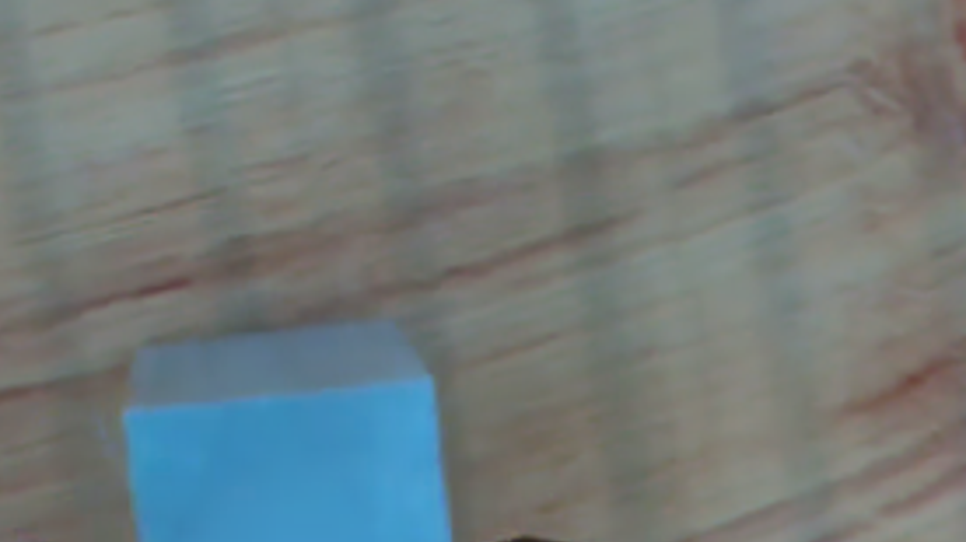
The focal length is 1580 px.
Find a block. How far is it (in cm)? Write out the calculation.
Pixel: (288, 480)
Edge pixels: (131, 486), (440, 452)
Apparent size = sqrt((440 - 131)**2 + (486 - 452)**2) = 311 px
Actual size ~ 5.5 cm
Distance from the camera = focal length * actual size / apparent size = 1580 * 5.5 / 311 = 27.9 cm
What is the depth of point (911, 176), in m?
0.359
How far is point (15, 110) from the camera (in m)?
0.344
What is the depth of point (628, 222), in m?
0.355
